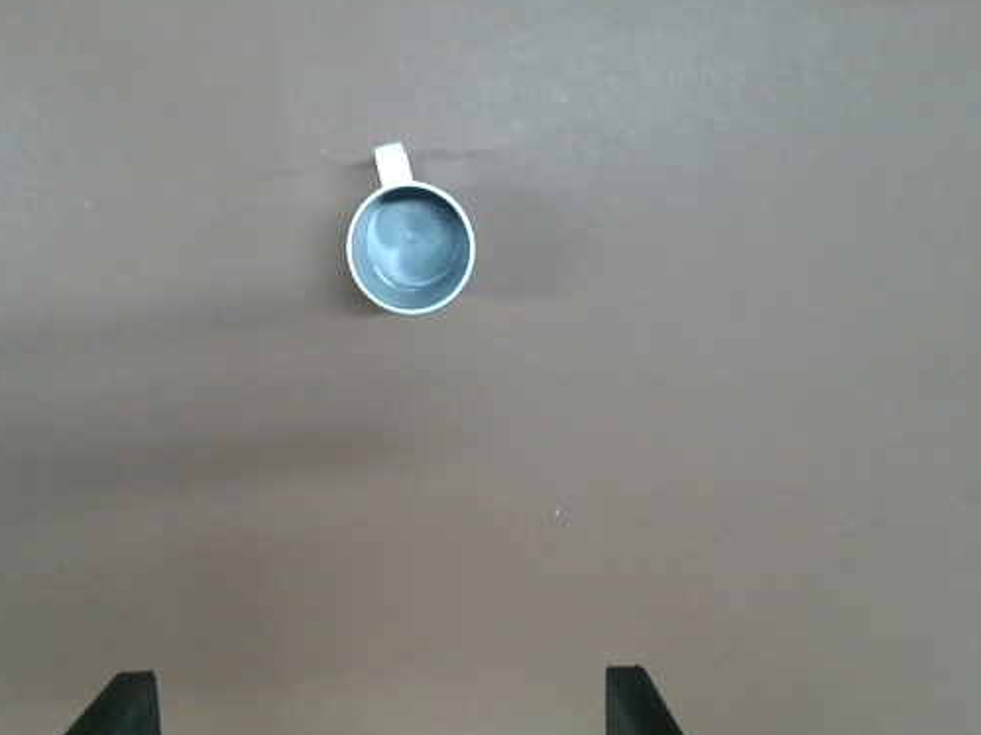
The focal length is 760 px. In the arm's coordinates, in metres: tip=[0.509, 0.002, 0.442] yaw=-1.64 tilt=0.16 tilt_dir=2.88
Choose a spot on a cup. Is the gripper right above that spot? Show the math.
Cup: at (411, 234)
Where the gripper would land: (432, 327)
Error right in the picture ≈ -0.015 m
Error up in the picture ≈ 0.071 m
Picture right, in the arm's axes = (cos(yaw), sin(yaw)) = (cos(-1.64), sin(-1.64)) = (-0.069, -0.998)
Picture up, in the arm's axes = (-sin(yaw), cos(yaw)) = (0.998, -0.069)
Move = error right × picture right + error up × picture up = -0.015 × (-0.069, -0.998) + 0.071 × (0.998, -0.069) = (0.072, 0.010) m
Target = tip + move = (0.509, 0.002) + (0.072, 0.010) = (0.581, 0.012) m
Distance to move = √(0.072² + 0.010²) = 0.073 m
Lined up (within 0.02 m)? 0.073 ≥ 0.02, so no
